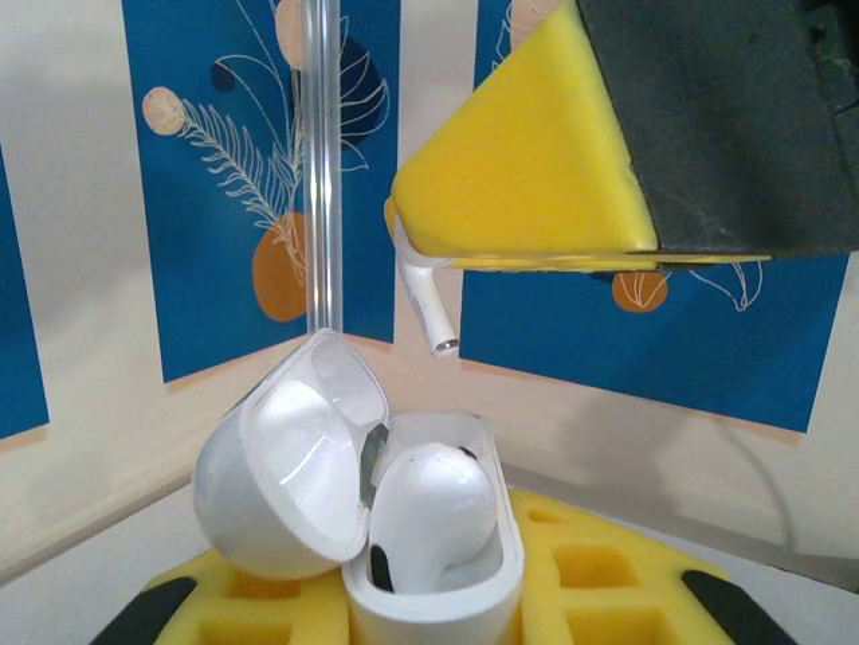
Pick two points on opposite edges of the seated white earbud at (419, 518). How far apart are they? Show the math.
True size ≈ 1.4 cm
Edges: (371, 518), (495, 518)
Size in pixels = 495 - 371 = 124 px
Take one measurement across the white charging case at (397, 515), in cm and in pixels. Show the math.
True size ≈ 3.7 cm
Edges: (228, 413), (519, 590)
Size in pixels = sqrt((519 - 228)^2 + (590 - 413)^2) = 341 px
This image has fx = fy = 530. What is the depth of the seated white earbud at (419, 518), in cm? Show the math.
Depth = focal length * true size / size in pixels = 530 * 1.4 / 124 = 6.0 cm
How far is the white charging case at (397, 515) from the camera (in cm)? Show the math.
Depth = focal length * true size / size in pixels = 530 * 3.7 / 341 = 5.8 cm
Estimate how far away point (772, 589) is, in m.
0.51
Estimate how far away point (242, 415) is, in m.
0.06
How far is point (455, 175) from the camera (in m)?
0.08
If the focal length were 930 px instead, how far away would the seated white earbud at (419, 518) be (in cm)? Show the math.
Depth = focal length * true size / size in pixels = 930 * 1.4 / 124 = 10.5 cm
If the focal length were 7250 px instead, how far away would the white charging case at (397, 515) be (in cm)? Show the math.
Depth = focal length * true size / size in pixels = 7250 * 3.7 / 341 = 78.7 cm
